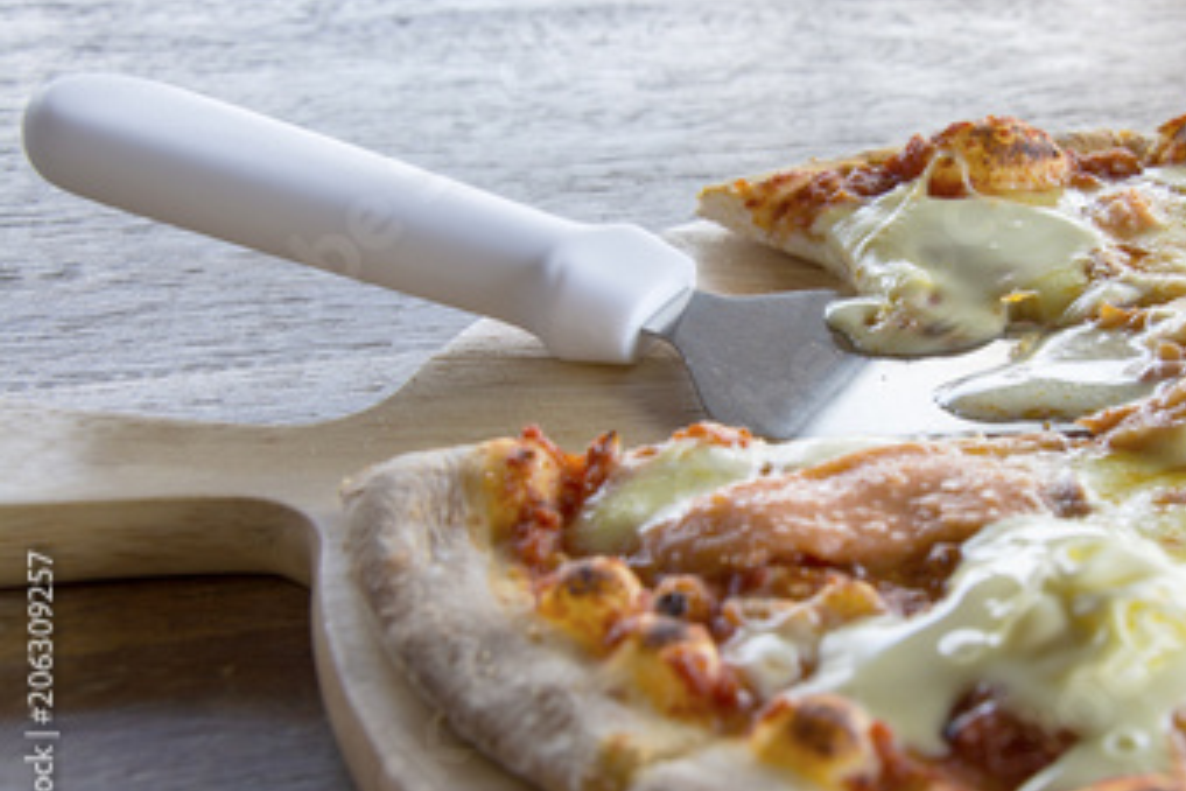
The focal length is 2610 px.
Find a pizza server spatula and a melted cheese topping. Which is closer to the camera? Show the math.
Pizza server spatula: pixel (474, 257), depth ≈ 53.3 cm
Melted cheese topping: pixel (1079, 645), depth ≈ 41.2 cm
Compare the depths: 41.2 < 53.3
Answer: melted cheese topping
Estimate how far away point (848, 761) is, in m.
0.40
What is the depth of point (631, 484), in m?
0.47
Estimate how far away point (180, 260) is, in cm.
64.3
